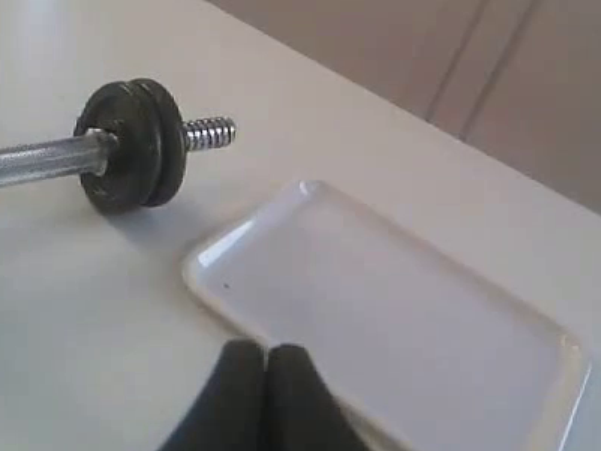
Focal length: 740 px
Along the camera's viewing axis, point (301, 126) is 69.8 cm out.
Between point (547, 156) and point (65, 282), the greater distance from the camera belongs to point (547, 156).
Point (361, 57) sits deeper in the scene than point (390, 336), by 70.9 cm.
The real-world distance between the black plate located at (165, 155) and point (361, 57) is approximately 78.8 cm.
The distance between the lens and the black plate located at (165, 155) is 47.7 cm.
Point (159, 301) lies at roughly 46.8 cm from the camera.
